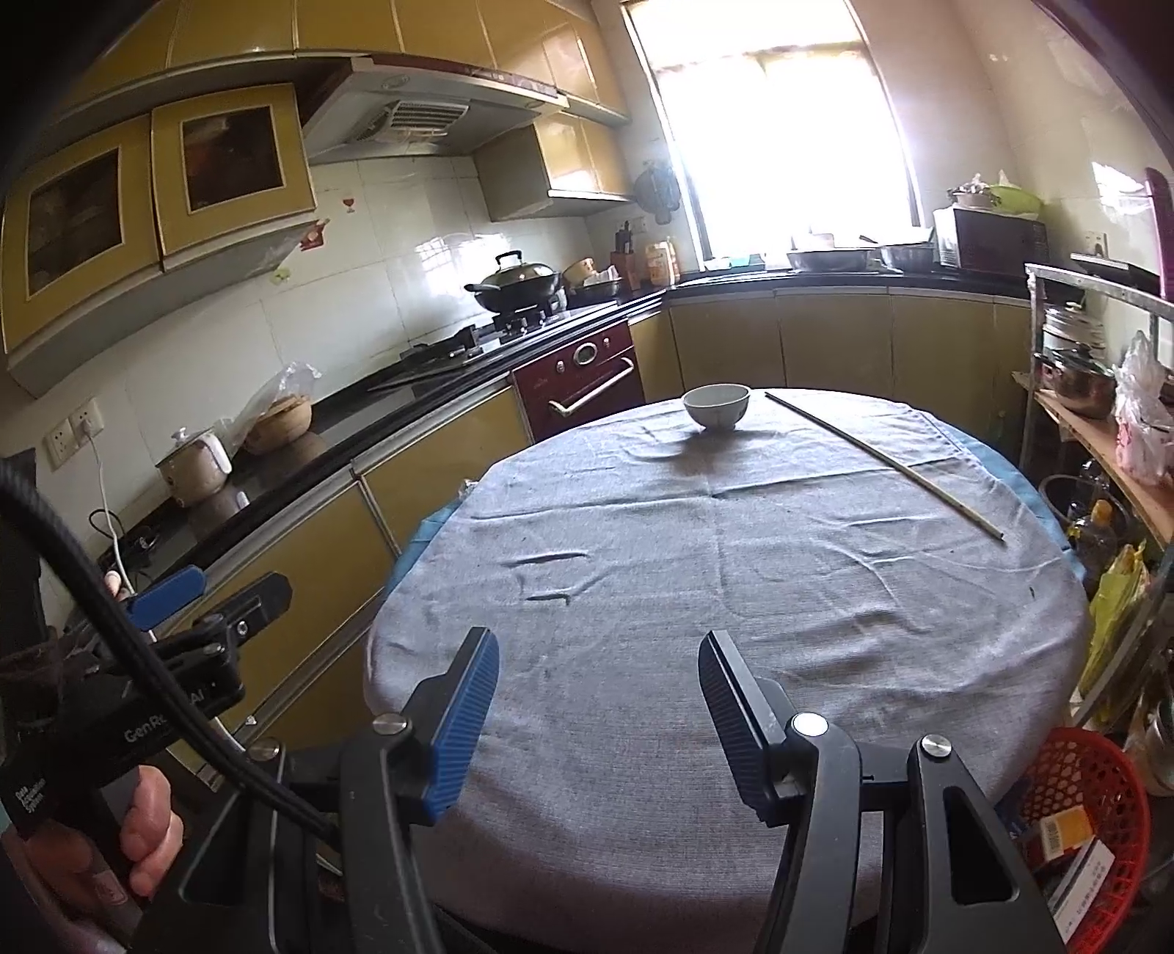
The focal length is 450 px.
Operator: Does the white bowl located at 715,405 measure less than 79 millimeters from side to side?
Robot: No
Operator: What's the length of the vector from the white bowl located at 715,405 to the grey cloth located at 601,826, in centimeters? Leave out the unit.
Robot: 60.1
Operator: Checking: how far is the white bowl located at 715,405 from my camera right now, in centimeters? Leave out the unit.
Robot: 67.5
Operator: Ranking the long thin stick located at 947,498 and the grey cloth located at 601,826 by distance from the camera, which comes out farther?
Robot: long thin stick
